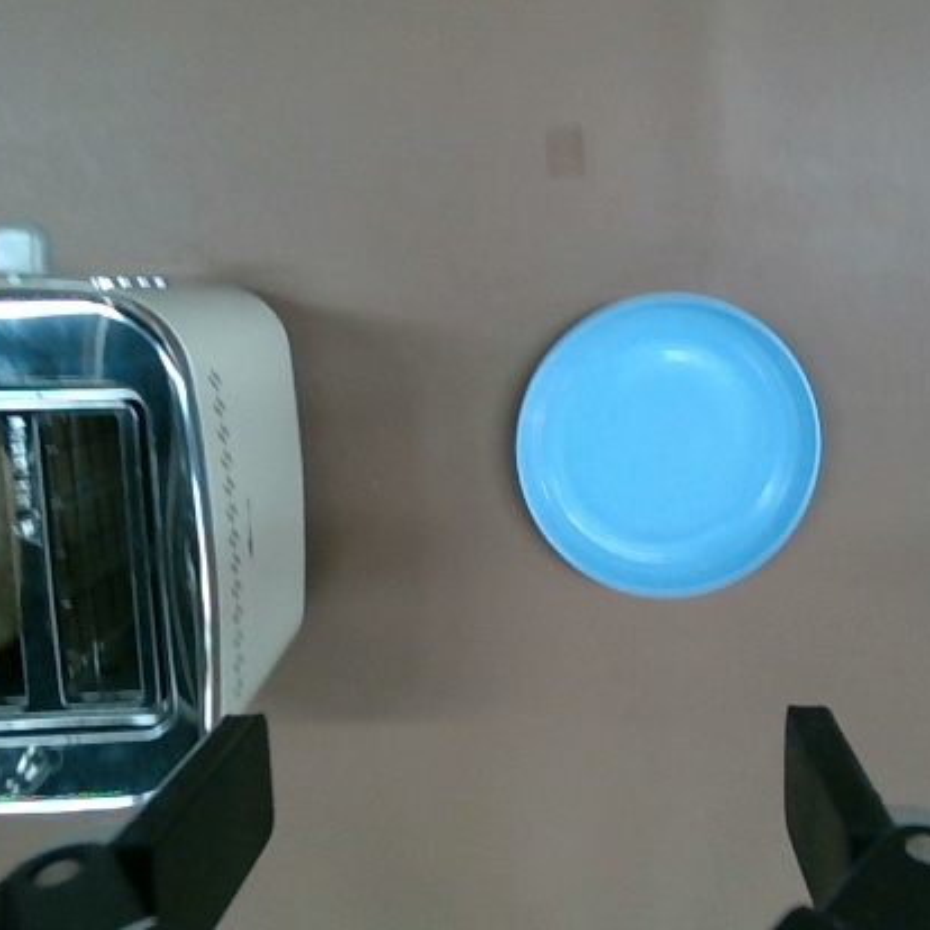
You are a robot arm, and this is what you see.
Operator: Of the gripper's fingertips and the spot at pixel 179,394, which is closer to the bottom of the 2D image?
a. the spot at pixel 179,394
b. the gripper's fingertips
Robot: b.
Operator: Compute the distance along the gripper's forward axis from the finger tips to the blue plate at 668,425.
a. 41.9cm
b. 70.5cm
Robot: a.
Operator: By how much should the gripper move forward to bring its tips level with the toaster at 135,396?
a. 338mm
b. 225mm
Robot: b.
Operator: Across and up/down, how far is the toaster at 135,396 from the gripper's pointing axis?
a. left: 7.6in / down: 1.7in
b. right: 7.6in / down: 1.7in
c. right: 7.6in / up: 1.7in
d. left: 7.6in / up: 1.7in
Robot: d.
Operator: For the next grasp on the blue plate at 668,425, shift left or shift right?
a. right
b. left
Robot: a.
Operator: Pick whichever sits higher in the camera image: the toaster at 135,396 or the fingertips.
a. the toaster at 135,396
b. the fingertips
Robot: a.
